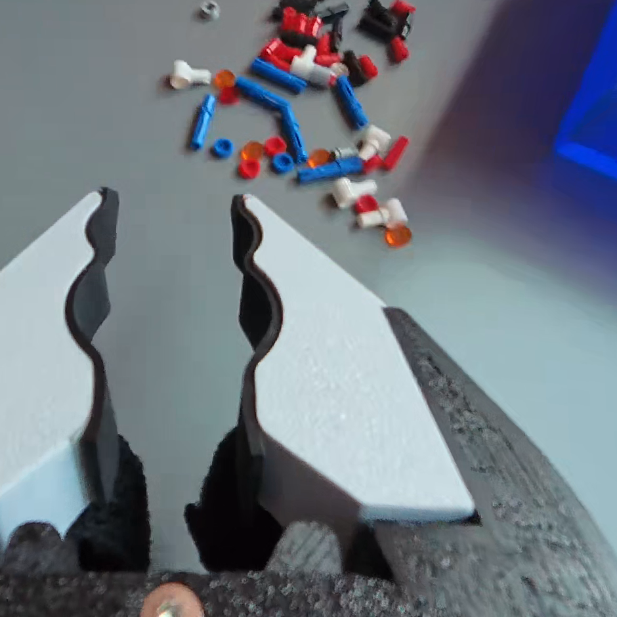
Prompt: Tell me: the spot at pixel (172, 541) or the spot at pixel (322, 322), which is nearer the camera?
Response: the spot at pixel (322, 322)

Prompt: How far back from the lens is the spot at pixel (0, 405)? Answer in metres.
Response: approximately 0.069m

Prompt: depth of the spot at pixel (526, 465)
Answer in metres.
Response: approximately 0.079m

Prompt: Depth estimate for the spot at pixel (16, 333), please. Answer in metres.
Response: approximately 0.080m

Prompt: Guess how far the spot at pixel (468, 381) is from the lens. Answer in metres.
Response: approximately 0.089m

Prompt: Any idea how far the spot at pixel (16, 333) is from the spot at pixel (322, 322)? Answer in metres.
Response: approximately 0.052m

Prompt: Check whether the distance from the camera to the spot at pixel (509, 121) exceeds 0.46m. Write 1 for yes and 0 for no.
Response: 0

